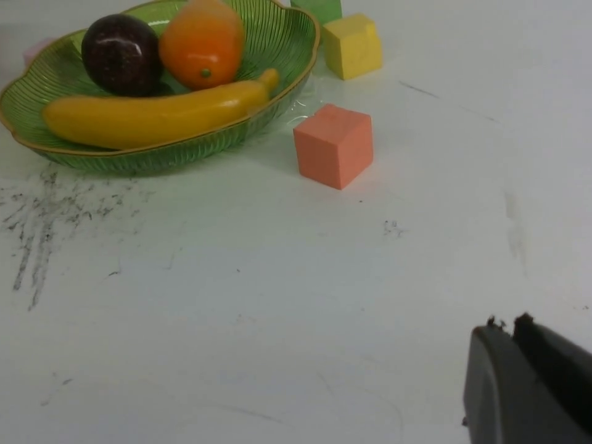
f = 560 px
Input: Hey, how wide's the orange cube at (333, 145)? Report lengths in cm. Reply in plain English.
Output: Side to side, the width of the orange cube at (333, 145) is about 5.3 cm.
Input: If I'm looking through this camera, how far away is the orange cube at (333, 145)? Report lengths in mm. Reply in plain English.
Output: The orange cube at (333, 145) has a depth from the camera of 328 mm.
